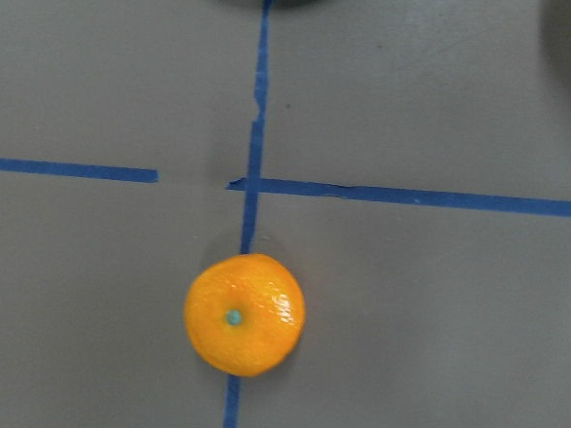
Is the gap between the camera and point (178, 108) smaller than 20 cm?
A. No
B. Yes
A.
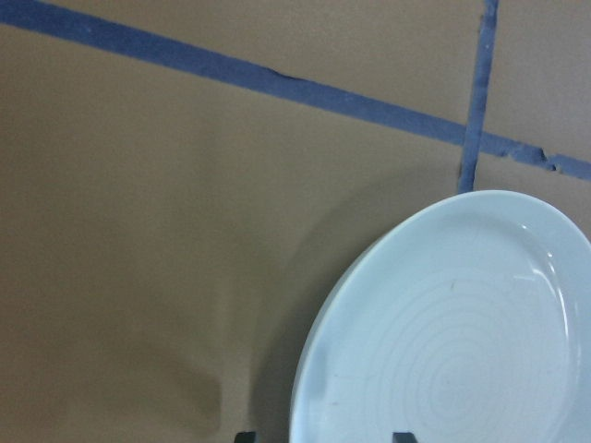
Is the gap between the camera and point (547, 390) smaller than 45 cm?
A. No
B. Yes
B.
